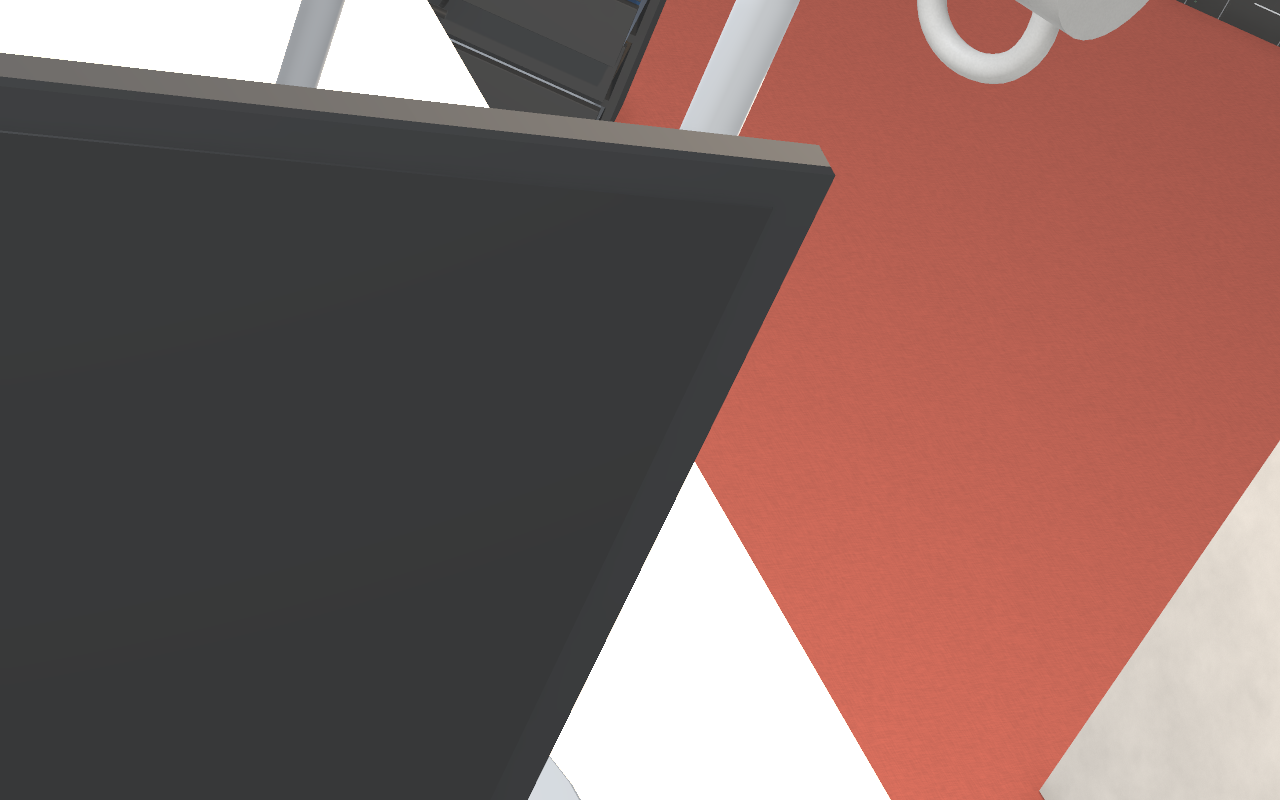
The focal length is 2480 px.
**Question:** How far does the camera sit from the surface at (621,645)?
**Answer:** 996 mm.

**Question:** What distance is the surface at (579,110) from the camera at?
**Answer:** 2864 mm.

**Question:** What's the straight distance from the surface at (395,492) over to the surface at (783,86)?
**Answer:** 2829 mm.

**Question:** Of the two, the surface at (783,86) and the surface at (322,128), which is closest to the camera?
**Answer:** The surface at (322,128).

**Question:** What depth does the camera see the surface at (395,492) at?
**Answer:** 446 mm.

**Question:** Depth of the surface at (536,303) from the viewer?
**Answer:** 423 mm.

